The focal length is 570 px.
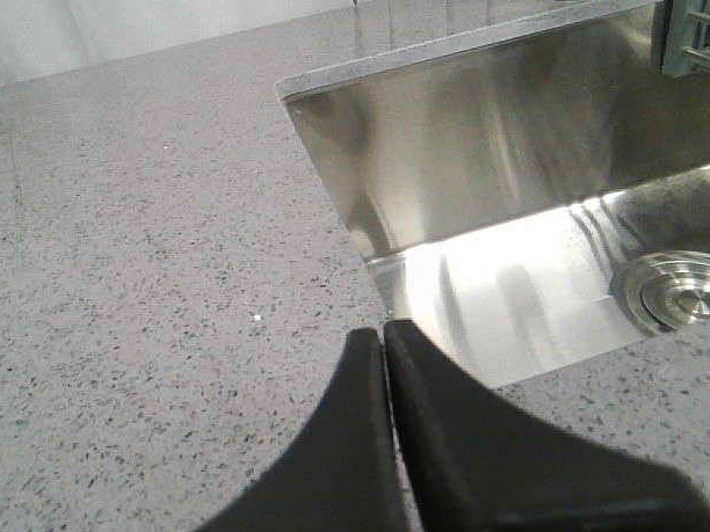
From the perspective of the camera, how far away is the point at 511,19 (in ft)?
1.596

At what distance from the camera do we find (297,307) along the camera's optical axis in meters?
0.217

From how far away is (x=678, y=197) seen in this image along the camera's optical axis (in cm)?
59.3

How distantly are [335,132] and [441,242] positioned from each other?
160 mm

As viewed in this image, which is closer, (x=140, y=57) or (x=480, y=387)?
(x=480, y=387)

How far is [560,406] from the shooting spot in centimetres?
16.6

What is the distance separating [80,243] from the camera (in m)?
0.271

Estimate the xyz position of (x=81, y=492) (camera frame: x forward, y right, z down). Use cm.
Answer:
(16.3, -7.7, 6.4)

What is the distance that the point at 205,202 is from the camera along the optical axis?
289 millimetres

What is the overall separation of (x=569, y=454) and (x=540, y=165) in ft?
1.830

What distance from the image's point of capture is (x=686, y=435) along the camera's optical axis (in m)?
0.155

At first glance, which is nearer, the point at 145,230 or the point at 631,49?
the point at 145,230

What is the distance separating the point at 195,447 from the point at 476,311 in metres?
0.371

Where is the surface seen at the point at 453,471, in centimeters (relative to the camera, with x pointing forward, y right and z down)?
(6.5, 1.1, 2.3)

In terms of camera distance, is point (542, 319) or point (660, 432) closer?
point (660, 432)

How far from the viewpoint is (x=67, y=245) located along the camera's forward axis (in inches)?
10.70

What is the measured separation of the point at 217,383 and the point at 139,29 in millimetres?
444

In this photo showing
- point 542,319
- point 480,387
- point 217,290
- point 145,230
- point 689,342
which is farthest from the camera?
point 542,319

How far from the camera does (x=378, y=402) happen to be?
9.0 cm

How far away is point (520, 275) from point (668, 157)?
0.214 m

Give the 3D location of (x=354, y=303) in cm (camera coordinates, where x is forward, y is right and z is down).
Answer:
(21.6, 0.0, 1.4)

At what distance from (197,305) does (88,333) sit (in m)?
0.042

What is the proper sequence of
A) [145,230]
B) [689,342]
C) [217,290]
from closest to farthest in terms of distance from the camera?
[689,342]
[217,290]
[145,230]
